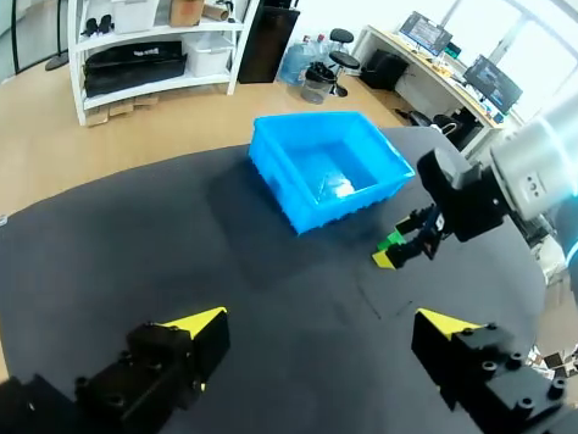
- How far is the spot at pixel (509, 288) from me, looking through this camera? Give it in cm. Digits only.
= 42.0
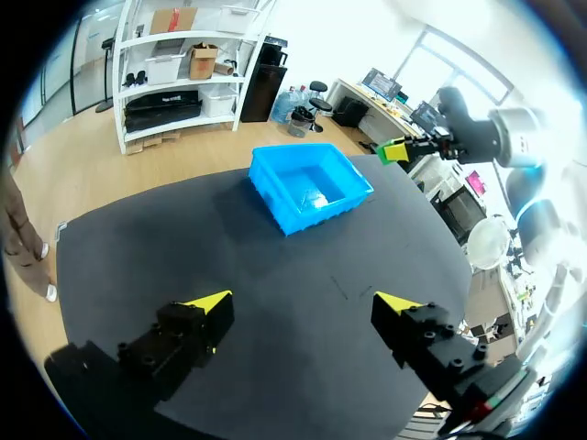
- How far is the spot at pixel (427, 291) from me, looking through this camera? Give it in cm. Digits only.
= 40.7
